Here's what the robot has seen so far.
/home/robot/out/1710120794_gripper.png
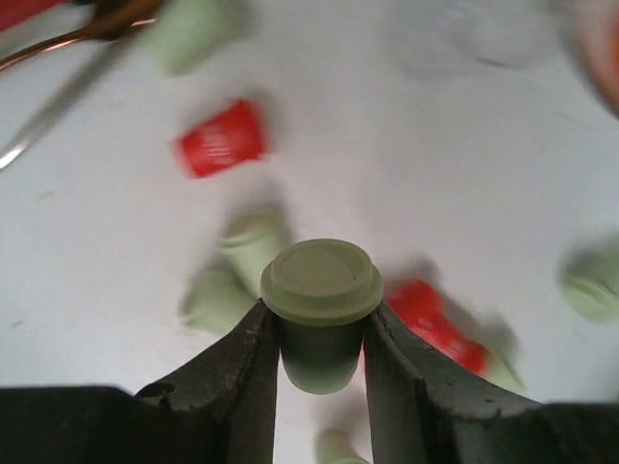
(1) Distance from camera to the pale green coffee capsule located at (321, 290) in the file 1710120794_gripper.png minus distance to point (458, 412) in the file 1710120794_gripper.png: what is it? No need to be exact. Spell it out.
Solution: two inches
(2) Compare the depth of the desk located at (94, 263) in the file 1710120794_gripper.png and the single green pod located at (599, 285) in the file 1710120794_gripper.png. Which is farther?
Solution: the single green pod
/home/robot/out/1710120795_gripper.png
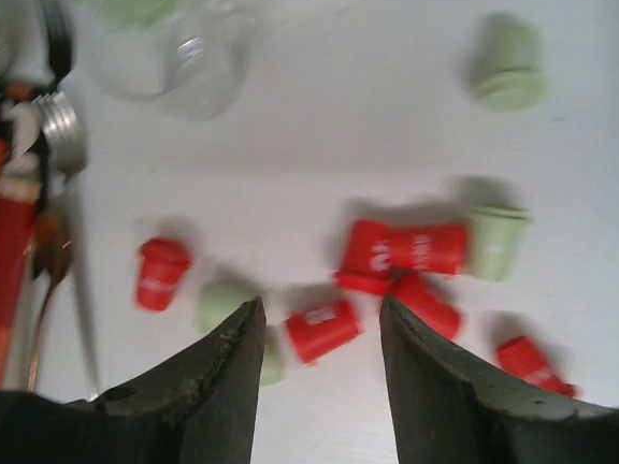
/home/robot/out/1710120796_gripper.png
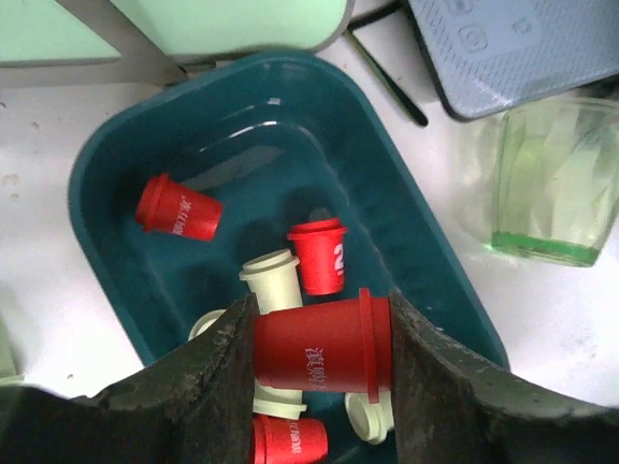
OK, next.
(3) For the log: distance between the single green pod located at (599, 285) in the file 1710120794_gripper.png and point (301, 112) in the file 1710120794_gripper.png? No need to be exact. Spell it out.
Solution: nine inches
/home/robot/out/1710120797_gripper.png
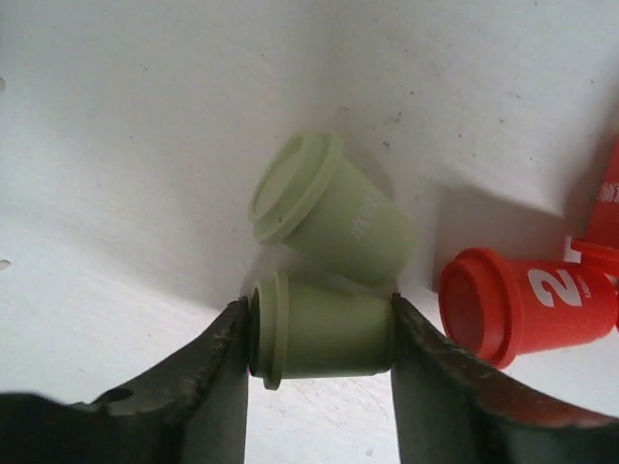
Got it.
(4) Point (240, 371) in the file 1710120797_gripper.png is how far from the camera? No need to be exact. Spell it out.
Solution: four inches
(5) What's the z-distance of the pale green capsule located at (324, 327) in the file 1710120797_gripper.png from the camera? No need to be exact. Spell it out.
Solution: five inches
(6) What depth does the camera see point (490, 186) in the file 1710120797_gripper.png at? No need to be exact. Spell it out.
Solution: five inches
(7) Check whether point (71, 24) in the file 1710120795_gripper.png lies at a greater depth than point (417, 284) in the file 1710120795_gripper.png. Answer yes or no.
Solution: yes
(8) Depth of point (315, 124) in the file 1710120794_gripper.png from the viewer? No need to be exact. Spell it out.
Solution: nine inches
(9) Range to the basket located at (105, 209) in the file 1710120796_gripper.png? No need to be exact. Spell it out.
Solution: nine inches
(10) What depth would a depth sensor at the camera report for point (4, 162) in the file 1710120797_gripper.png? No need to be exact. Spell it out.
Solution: five inches
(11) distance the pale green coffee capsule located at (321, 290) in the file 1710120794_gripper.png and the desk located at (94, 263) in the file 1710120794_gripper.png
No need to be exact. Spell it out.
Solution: seven inches
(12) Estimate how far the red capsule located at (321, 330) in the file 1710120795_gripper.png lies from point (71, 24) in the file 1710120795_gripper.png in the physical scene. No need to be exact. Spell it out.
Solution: eleven inches
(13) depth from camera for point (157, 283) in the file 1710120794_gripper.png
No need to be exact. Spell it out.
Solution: nine inches
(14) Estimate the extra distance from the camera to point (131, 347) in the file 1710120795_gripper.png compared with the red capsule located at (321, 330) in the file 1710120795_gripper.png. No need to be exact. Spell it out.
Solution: two inches
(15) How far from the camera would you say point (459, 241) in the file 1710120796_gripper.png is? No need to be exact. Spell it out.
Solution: twelve inches
